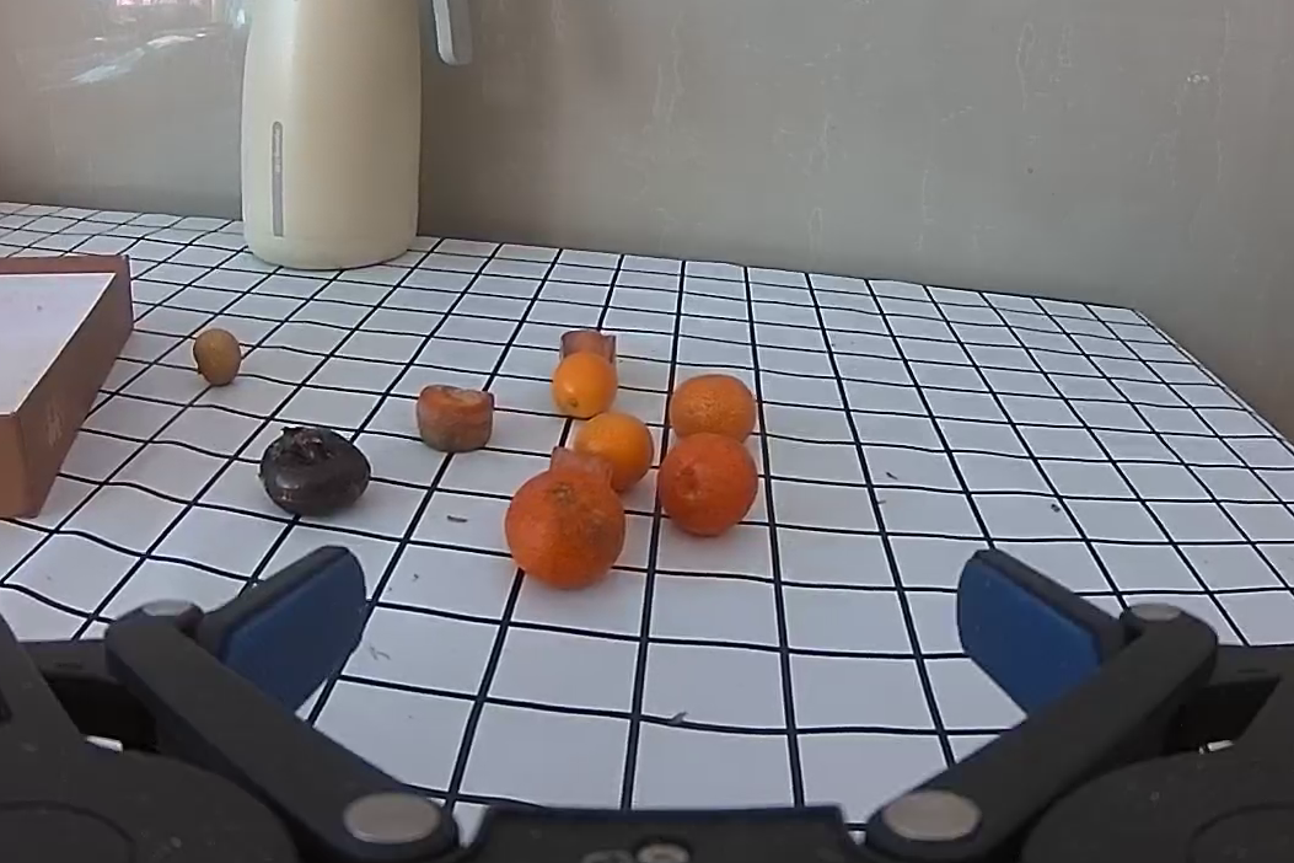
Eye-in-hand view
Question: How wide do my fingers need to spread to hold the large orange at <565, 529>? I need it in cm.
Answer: About 4.6 cm

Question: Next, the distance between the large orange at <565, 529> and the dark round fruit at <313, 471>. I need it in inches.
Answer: About 4.3 in

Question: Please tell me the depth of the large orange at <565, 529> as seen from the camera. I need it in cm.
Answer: About 31.0 cm

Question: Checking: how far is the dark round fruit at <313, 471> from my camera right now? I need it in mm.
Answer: About 341 mm

